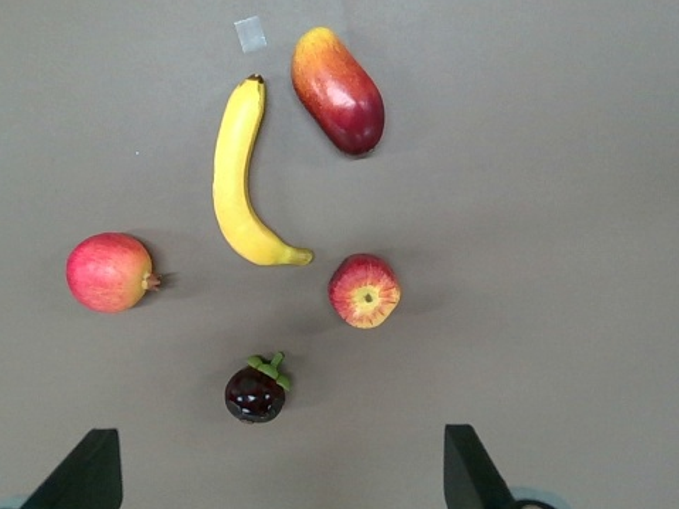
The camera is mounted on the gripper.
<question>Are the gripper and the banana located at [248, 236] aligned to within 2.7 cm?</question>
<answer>no</answer>
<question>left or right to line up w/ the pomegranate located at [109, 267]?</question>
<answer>left</answer>
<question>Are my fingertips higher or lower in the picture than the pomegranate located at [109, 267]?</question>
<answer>lower</answer>
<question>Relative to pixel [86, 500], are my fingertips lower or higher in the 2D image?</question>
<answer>higher</answer>
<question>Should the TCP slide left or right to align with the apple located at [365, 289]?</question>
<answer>right</answer>
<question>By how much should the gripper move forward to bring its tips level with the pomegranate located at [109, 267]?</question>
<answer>34.2 cm</answer>
